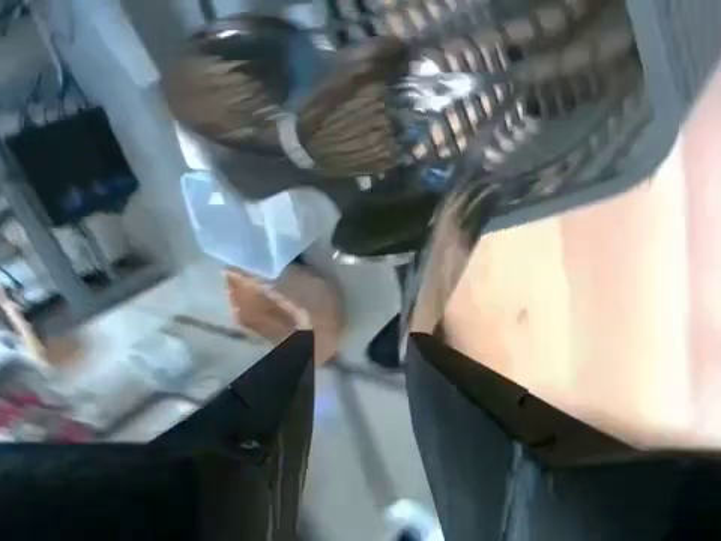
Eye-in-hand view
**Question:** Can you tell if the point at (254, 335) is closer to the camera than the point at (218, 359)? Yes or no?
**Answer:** yes

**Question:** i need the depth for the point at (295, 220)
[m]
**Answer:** 1.6

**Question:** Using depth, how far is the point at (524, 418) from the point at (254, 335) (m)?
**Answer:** 2.0

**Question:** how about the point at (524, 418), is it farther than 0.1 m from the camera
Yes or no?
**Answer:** no

